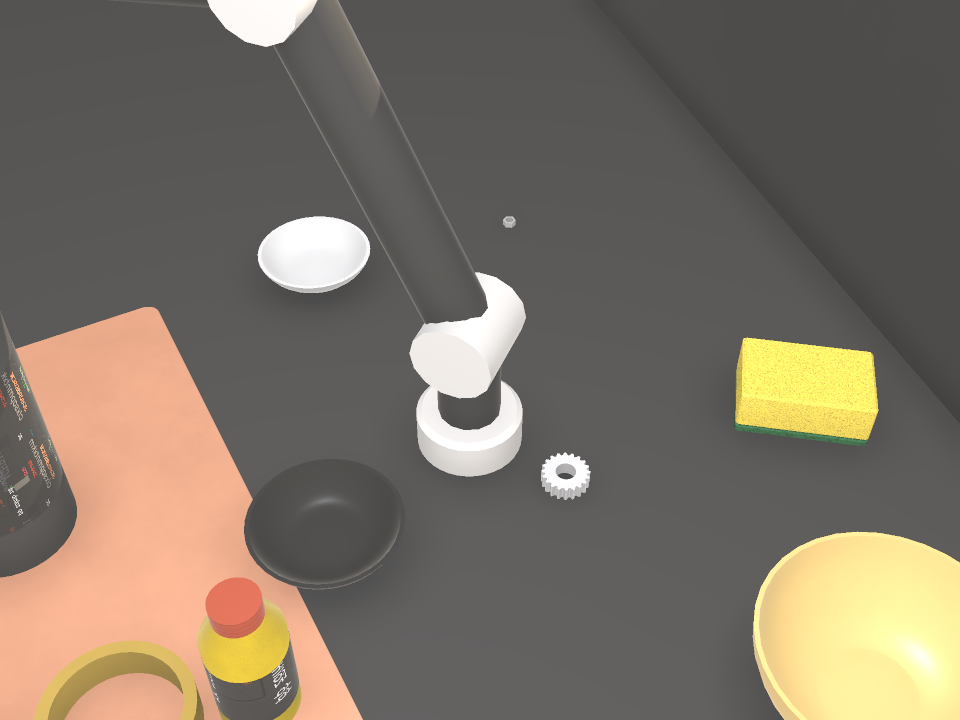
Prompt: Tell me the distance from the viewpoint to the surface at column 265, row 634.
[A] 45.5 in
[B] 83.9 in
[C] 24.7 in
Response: C

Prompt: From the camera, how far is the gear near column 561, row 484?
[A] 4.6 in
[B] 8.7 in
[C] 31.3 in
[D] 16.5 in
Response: C

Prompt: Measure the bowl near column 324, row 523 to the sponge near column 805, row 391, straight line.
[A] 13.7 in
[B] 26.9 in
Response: A

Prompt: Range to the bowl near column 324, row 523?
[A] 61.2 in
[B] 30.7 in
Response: B

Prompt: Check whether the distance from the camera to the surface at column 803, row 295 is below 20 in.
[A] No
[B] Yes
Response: A

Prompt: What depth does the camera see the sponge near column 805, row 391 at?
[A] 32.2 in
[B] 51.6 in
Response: A

